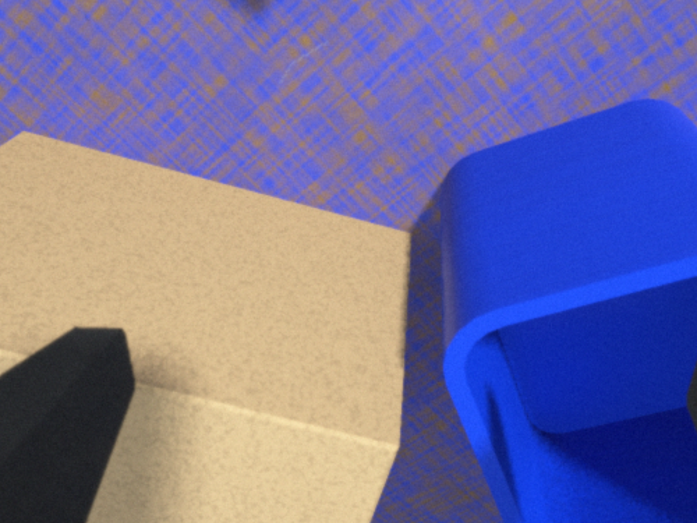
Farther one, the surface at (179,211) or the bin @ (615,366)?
the bin @ (615,366)

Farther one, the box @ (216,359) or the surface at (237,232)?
the surface at (237,232)

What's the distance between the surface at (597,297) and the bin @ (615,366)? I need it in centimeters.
approximately 11.5 cm

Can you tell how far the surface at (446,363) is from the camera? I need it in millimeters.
approximately 138 mm

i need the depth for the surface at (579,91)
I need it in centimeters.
approximately 19.0 cm

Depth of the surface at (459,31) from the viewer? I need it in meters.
approximately 0.185 m

